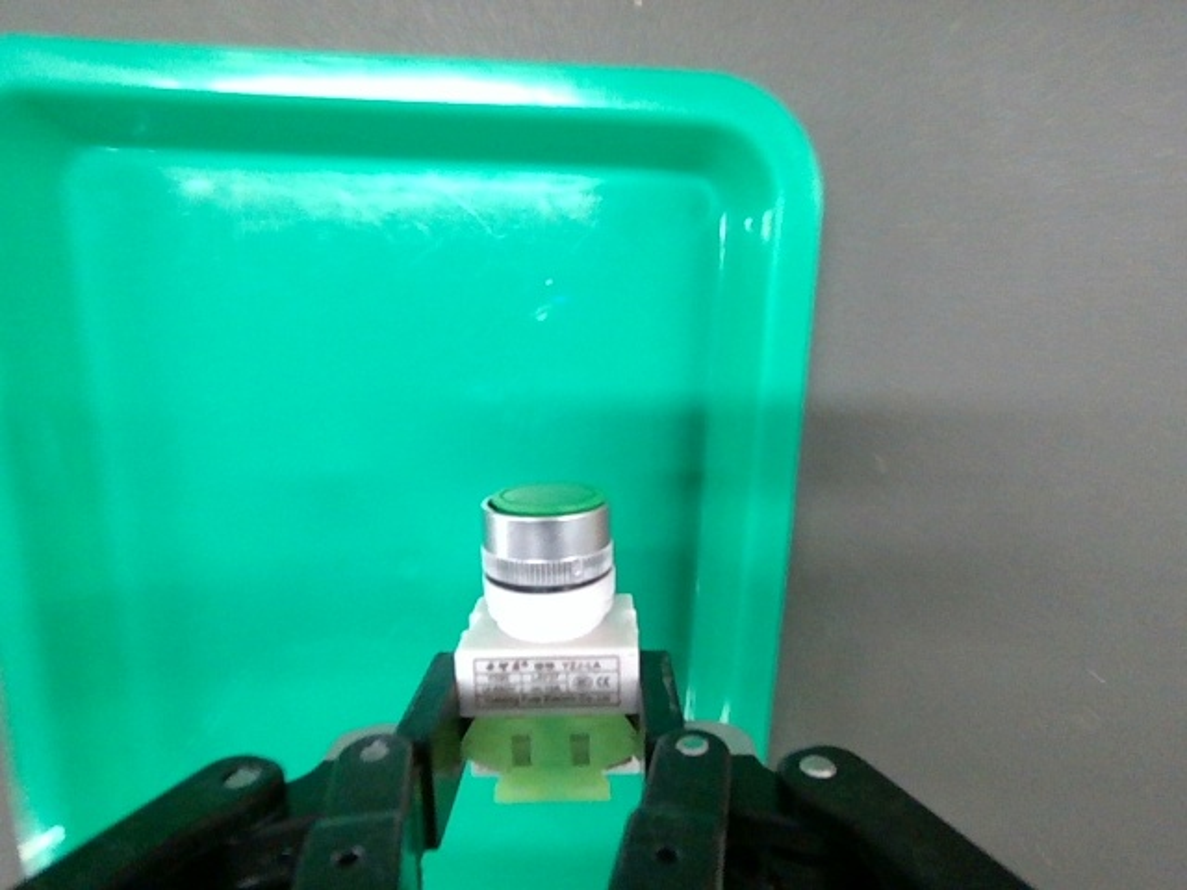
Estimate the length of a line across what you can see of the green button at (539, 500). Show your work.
Actual span ≈ 2.5 cm
Opposite edges: (490, 500), (605, 500)
Apparent span = 605 − 490 = 115 px
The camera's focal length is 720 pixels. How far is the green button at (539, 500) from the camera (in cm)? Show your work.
Distance from the camera = focal length × actual span ÷ apparent span = 720 × 2.5 ÷ 115 = 15.7 cm
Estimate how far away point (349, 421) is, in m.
0.249
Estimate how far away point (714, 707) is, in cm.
25.9
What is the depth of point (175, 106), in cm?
20.8
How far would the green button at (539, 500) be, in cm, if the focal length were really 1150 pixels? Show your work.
Distance from the camera = focal length × actual span ÷ apparent span = 1150 × 2.5 ÷ 115 = 25.0 cm
